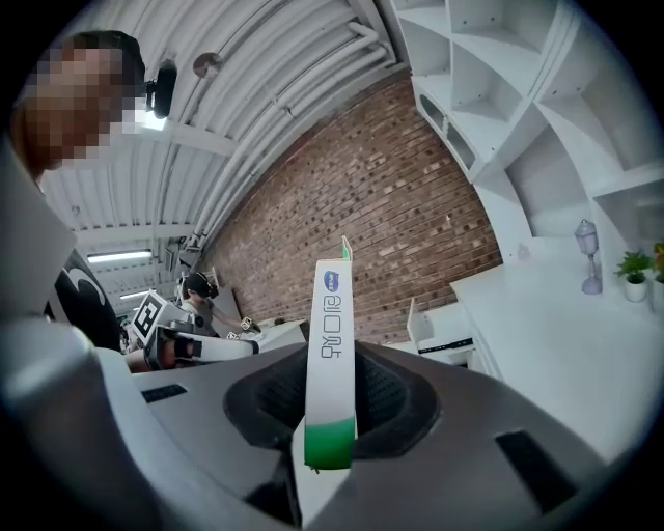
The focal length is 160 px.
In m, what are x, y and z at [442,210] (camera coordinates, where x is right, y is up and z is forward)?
(0.733, 0.369, 0.899)

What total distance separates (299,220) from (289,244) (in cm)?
27.1

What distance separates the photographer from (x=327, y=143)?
1244 millimetres

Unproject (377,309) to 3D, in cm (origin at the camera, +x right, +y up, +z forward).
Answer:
(35.4, -36.3, 121.5)

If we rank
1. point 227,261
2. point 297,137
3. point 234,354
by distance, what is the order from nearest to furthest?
point 234,354, point 297,137, point 227,261

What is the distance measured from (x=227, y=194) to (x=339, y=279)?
230.3 centimetres

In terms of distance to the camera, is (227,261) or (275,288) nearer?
(275,288)

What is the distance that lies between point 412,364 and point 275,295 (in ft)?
6.327

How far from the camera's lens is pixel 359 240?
48.19 inches

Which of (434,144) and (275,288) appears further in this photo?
(275,288)

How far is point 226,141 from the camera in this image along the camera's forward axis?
4.165 feet

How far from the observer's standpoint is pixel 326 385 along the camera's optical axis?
0.070 m

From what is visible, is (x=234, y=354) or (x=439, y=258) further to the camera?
(x=439, y=258)

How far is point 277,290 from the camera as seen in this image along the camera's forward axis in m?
1.783

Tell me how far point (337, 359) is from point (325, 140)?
1695 mm

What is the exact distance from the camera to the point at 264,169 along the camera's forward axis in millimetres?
1637

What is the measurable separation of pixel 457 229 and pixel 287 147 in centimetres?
180.5

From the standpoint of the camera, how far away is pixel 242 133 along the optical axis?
1.327 meters

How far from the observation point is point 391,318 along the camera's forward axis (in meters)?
1.162

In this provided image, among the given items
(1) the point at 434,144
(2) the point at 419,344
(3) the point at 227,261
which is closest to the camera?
(2) the point at 419,344

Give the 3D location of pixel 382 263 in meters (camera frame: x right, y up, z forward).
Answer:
(0.370, 0.006, 1.155)

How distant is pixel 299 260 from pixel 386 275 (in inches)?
33.77

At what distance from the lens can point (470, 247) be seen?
836 mm
